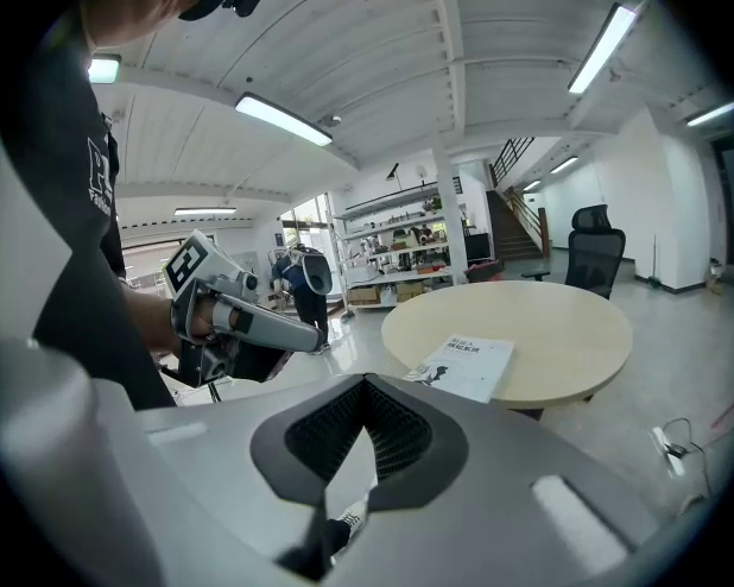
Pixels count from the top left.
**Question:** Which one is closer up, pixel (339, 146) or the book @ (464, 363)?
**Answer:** The book @ (464, 363)

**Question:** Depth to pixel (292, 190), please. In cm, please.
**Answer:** 366.9 cm

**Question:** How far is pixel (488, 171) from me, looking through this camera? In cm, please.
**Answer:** 611.9 cm

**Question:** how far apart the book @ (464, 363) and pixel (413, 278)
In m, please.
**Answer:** 2.385 m

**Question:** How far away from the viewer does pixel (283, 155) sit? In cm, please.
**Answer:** 226.2 cm

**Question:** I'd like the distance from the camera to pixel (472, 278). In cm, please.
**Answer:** 221.9 cm

